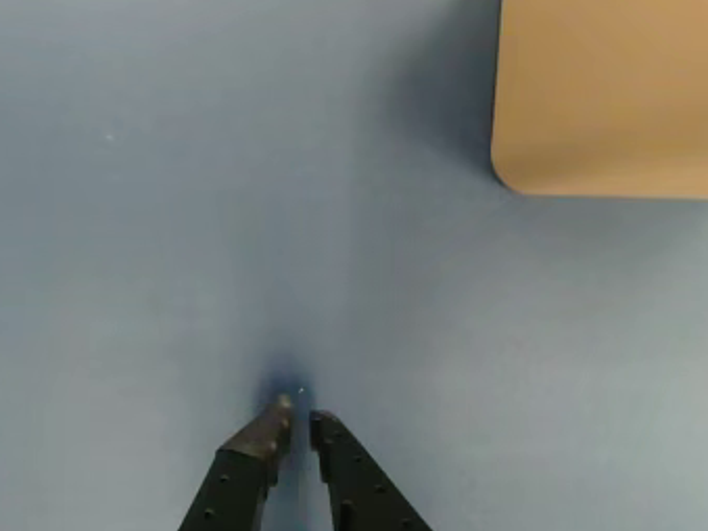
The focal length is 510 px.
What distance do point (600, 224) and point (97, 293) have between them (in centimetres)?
15.2

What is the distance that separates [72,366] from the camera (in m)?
0.14

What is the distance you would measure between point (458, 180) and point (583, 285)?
0.161 ft

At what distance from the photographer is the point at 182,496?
0.484ft

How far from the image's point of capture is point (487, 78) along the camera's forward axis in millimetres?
163

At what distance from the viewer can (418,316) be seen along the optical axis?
159mm

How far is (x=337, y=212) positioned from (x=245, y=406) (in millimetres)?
65

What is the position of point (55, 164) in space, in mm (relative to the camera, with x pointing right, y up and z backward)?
(-88, 30, -142)

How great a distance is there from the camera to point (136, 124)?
14.6 cm

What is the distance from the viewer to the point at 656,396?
0.17 meters

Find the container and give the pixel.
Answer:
(625, 34)

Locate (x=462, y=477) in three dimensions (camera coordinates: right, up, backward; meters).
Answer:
(0.033, -0.066, -0.160)

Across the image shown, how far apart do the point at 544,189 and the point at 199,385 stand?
0.375ft

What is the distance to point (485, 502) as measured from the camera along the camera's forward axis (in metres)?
0.16

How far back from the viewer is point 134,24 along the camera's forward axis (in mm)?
146
